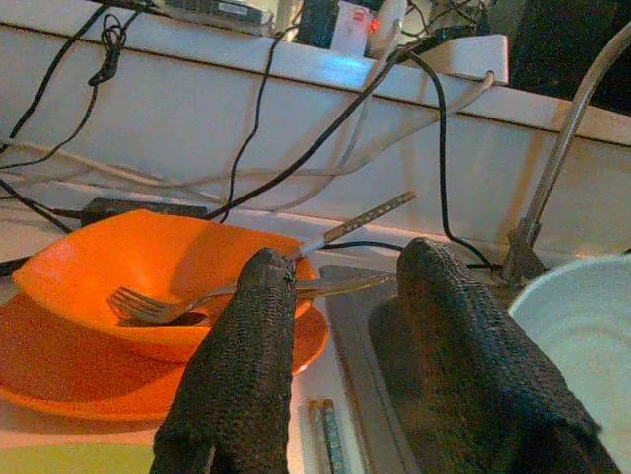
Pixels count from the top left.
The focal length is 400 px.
Question: depth from camera for the fork @ (158, 313)
Answer: Measured from the camera, the fork @ (158, 313) is 306 mm away.

Question: depth from camera for the orange bowl @ (149, 272)
Answer: Measured from the camera, the orange bowl @ (149, 272) is 340 mm away.

Question: depth from camera for the surface at (254, 378)
Answer: Measured from the camera, the surface at (254, 378) is 62 mm away.

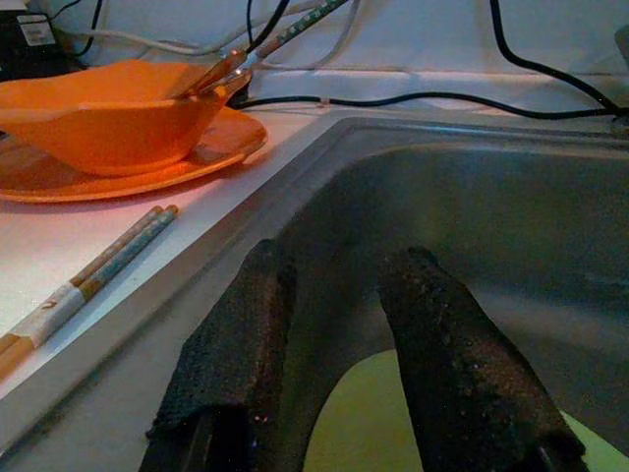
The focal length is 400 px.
Question: depth from camera for the surface at (249, 329)
Answer: Measured from the camera, the surface at (249, 329) is 66 mm away.

Question: depth from camera for the surface at (456, 235)
Answer: Measured from the camera, the surface at (456, 235) is 374 mm away.

Question: depth from camera for the surface at (182, 273)
Answer: Measured from the camera, the surface at (182, 273) is 191 mm away.

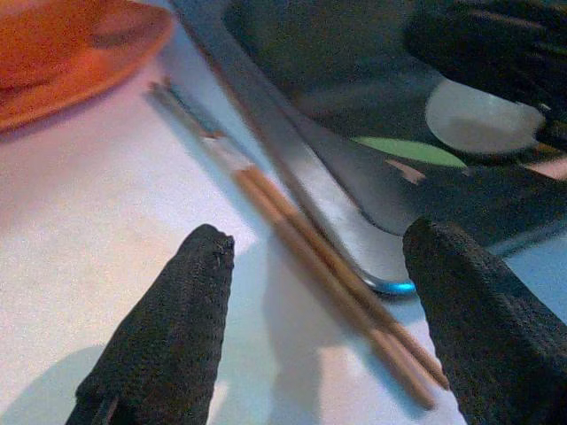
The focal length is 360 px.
Question: depth from camera for the surface at (374, 352)
Answer: Measured from the camera, the surface at (374, 352) is 126 mm away.

Question: depth from camera for the surface at (176, 263)
Answer: Measured from the camera, the surface at (176, 263) is 81 mm away.

Question: depth from camera for the surface at (155, 112)
Answer: Measured from the camera, the surface at (155, 112) is 216 mm away.

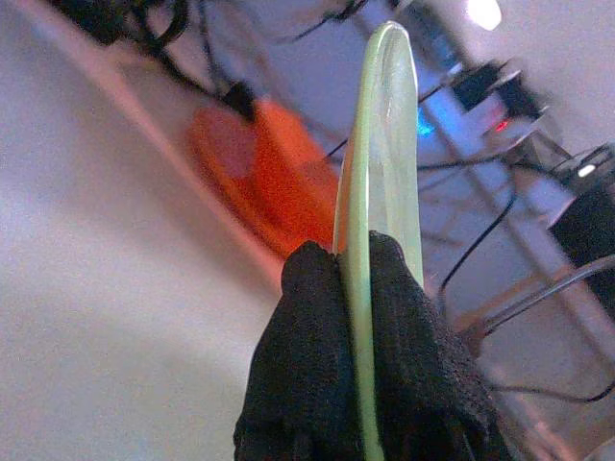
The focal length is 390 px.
Question: depth from camera for the surface at (129, 243)
Answer: Measured from the camera, the surface at (129, 243) is 184 mm away.

Question: depth from camera for the surface at (200, 83)
Answer: Measured from the camera, the surface at (200, 83) is 430 mm away.

Question: depth from camera for the surface at (18, 322)
Answer: Measured from the camera, the surface at (18, 322) is 120 mm away.

